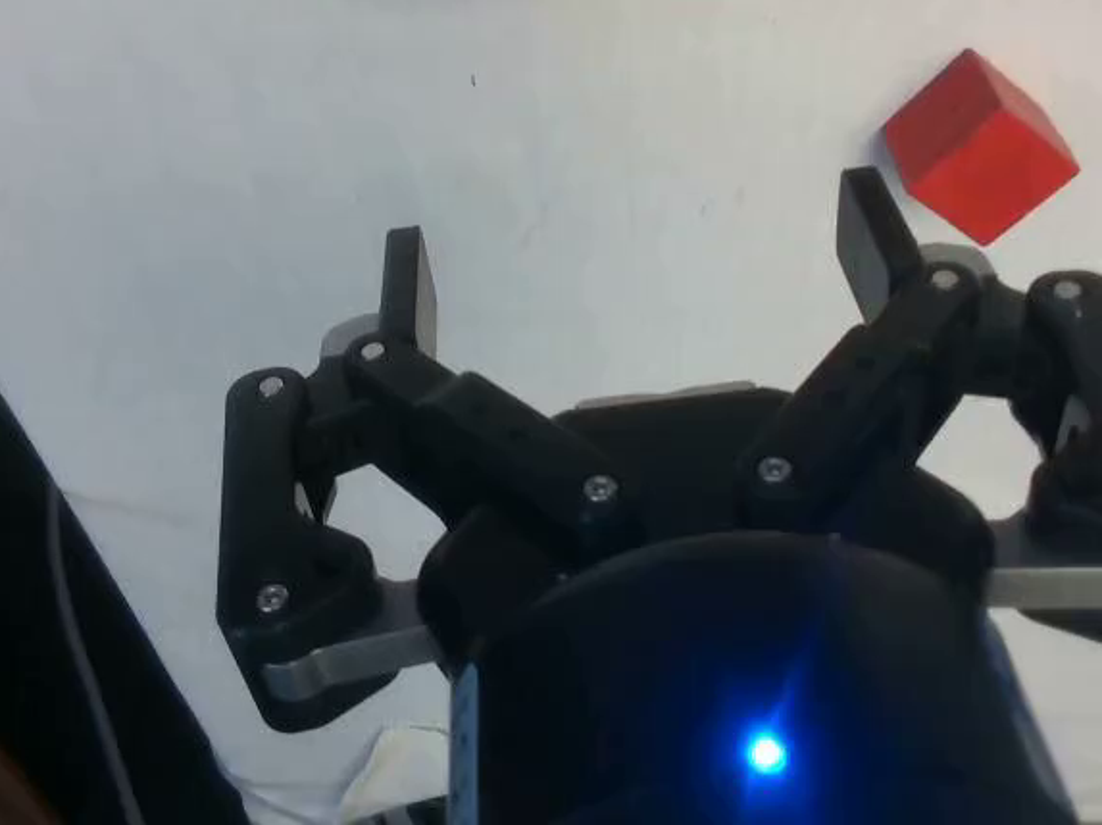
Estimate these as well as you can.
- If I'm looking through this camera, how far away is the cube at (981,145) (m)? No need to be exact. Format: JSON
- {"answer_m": 0.46}
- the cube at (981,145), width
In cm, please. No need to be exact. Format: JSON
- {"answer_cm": 6}
